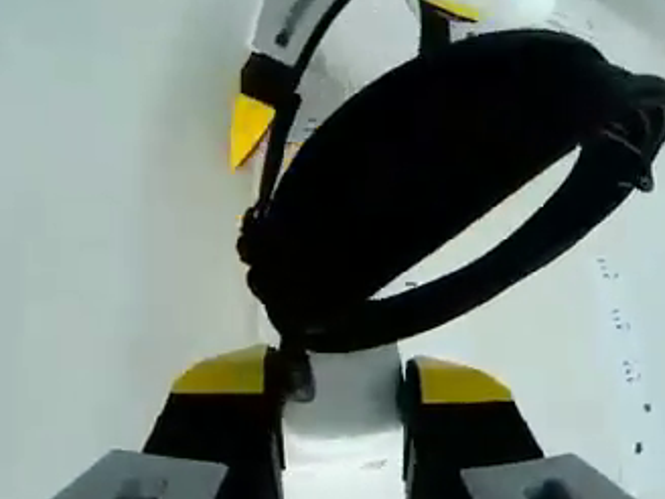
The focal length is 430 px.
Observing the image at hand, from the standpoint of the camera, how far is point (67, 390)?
155 millimetres

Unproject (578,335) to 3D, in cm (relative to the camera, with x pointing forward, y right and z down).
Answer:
(25.4, 16.5, 6.5)

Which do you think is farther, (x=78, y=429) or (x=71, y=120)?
(x=71, y=120)

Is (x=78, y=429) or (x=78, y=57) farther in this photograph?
(x=78, y=57)

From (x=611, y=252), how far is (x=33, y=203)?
1.309 feet

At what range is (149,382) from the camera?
171 mm

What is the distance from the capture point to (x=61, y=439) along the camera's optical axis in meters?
0.145

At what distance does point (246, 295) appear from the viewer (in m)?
0.203

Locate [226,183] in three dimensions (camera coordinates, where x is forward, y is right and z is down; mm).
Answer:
(222, -57, -34)

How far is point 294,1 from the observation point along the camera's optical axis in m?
0.166

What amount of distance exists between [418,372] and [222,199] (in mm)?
150

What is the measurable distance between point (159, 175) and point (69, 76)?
3.71 inches

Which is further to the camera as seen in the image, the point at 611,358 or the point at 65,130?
the point at 611,358

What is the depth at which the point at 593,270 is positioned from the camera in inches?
11.19

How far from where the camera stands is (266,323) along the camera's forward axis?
0.199 meters

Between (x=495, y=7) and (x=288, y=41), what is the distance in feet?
0.327

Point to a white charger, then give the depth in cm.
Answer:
[345, 435], 10.4 cm

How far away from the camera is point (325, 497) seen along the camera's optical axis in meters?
0.175
